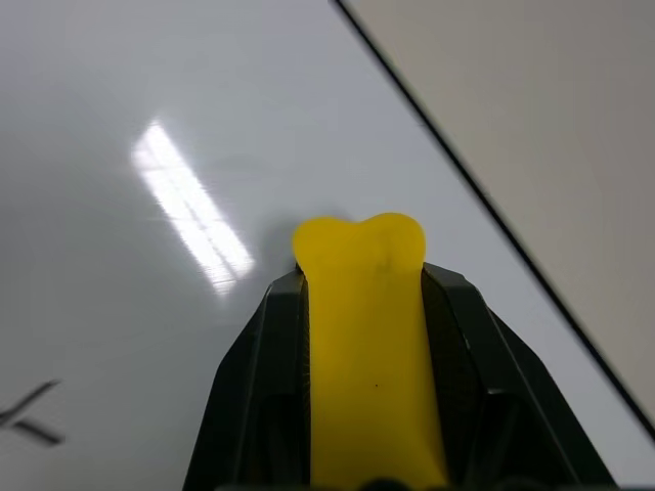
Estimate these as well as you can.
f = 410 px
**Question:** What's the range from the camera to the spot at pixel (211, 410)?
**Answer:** Roughly 6.1 centimetres.

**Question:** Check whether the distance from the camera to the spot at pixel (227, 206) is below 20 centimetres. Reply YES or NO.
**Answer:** YES

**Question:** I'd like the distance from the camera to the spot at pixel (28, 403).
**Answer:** Maybe 9.6 centimetres.

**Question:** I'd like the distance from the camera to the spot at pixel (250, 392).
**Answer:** The spot at pixel (250, 392) sits about 6.2 centimetres away.

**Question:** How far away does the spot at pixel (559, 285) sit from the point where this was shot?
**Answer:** Approximately 13.0 centimetres.

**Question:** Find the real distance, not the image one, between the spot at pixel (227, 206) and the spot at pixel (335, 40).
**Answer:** Best guess: 7.3 centimetres.

